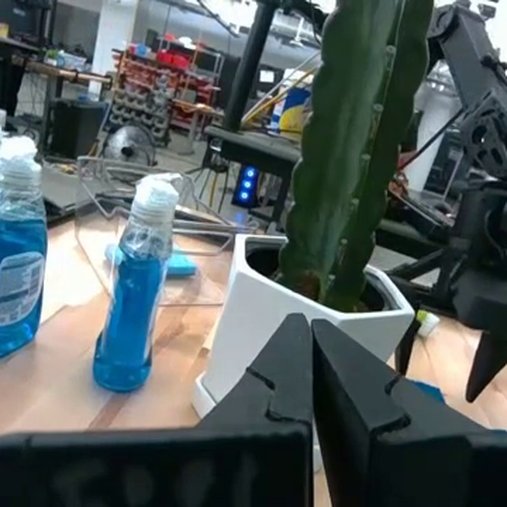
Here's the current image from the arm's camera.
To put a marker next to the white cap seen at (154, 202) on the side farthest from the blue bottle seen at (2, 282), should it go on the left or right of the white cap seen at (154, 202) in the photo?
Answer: Right.
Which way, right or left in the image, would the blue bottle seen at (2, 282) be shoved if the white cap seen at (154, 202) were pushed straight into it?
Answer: Left.
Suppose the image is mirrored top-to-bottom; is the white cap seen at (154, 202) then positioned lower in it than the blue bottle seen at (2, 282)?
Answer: Yes.
